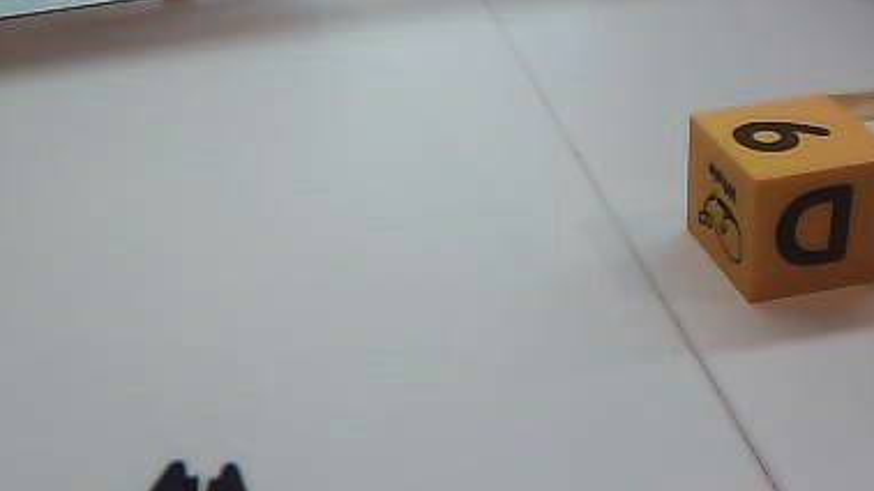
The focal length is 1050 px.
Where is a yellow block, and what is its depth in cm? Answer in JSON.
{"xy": [796, 197], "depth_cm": 35.5}
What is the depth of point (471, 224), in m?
0.438
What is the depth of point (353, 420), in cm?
34.4
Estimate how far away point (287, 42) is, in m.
0.642
